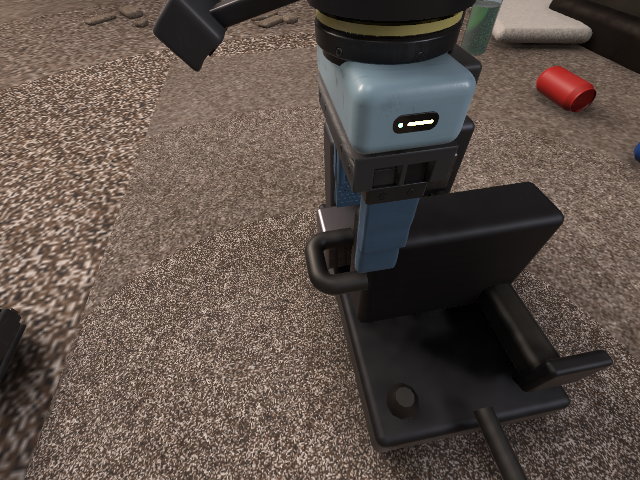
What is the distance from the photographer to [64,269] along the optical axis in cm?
46.4

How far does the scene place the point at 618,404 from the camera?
0.308m

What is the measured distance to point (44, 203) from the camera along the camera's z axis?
1.848 ft

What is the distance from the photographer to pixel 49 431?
0.309 m

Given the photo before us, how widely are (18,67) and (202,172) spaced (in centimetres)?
98.4

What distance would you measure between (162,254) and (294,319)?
22.8cm

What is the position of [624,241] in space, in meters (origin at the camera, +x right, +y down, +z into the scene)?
(0.439, 0.002, 0.439)

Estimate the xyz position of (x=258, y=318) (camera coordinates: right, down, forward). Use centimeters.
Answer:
(-7.7, 9.8, 38.1)

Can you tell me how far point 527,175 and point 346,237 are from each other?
1.509 feet

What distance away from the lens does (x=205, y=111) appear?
0.727 meters

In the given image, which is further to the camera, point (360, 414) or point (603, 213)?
point (603, 213)

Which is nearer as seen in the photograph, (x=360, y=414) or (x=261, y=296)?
(x=360, y=414)

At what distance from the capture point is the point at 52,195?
1.894 feet

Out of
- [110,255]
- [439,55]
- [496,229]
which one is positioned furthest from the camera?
[110,255]

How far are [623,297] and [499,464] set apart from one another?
30.8 centimetres

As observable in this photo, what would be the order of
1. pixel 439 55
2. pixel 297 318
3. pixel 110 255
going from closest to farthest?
pixel 439 55
pixel 297 318
pixel 110 255

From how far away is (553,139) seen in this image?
0.607 metres

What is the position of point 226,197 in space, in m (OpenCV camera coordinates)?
(-0.162, -0.074, 0.528)

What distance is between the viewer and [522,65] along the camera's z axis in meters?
0.836

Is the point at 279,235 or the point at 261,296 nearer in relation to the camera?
the point at 261,296

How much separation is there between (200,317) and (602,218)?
606mm

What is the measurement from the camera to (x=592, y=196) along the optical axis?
0.500m

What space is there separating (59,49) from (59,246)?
41.77 inches
